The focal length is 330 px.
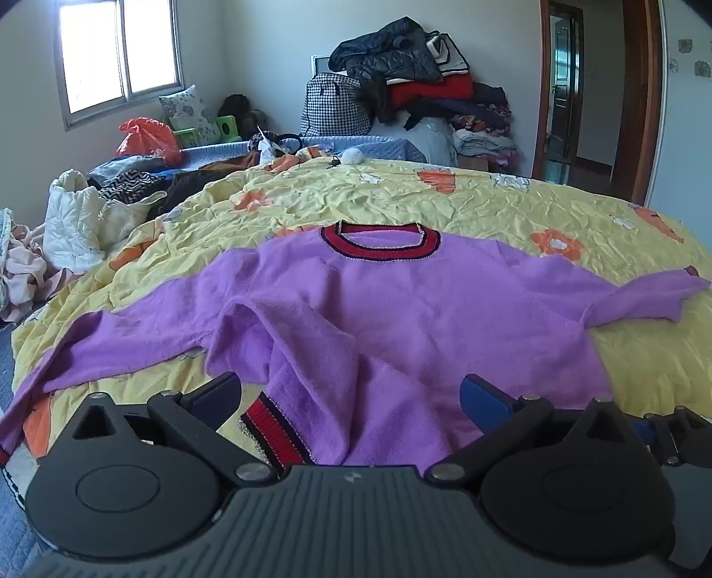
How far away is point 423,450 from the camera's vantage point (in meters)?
0.203

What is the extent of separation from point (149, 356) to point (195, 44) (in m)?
2.996

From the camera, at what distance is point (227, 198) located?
67.8cm

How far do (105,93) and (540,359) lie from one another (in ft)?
8.575

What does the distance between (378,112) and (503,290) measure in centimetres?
186.7

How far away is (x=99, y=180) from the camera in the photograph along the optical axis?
907mm

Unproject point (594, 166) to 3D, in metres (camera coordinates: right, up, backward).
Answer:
(2.980, 1.650, -3.054)

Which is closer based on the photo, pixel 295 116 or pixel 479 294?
pixel 479 294

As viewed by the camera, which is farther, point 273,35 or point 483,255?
point 273,35

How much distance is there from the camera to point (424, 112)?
1.818 meters

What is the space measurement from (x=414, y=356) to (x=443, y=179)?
55.1 cm

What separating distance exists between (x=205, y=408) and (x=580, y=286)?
449 millimetres

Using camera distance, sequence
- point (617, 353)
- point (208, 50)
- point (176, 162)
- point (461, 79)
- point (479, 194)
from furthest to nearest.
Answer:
point (208, 50)
point (461, 79)
point (176, 162)
point (479, 194)
point (617, 353)

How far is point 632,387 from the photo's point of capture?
0.245 meters

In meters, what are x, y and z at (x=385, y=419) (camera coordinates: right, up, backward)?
(0.023, -0.083, -0.220)

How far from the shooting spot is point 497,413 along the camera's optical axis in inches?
4.01

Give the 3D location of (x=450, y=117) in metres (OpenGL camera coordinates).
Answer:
(0.619, 1.158, -1.817)

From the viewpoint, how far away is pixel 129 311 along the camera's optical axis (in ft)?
1.251

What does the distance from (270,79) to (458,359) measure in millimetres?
3024

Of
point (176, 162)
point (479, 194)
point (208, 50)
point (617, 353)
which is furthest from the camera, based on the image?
point (208, 50)

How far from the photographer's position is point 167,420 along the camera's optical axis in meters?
0.075

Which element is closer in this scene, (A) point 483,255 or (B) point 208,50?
(A) point 483,255

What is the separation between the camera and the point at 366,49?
5.682 ft
